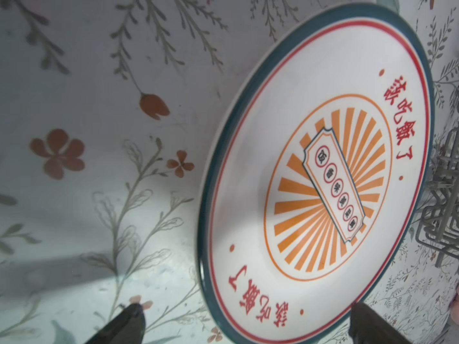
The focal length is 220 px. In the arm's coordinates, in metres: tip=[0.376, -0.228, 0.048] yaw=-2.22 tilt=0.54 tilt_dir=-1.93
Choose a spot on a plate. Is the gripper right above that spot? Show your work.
Plate: at (318, 159)
Spot straight below the gripper: (244, 300)
Error right in the image ≈ 0.055 m
Error up in the image ≈ 0.055 m
Image right, in the arm's axes = (cos(yaw), sin(yaw)) = (cos(-2.22), sin(-2.22)) = (-0.605, -0.797)
Image up, in the arm's axes = (-sin(yaw), cos(yaw)) = (0.797, -0.605)
Move = error right × image right + error up × image up = 0.055 × (-0.605, -0.797) + 0.055 × (0.797, -0.605) = (0.011, -0.077) m
Target = tip + move = (0.376, -0.228) + (0.011, -0.077) = (0.387, -0.305) m
Length of the move = √(0.011² + (-0.077)²) = 0.078 m
Lined up (within 0.02 m)? 0.078 ≥ 0.02, so no
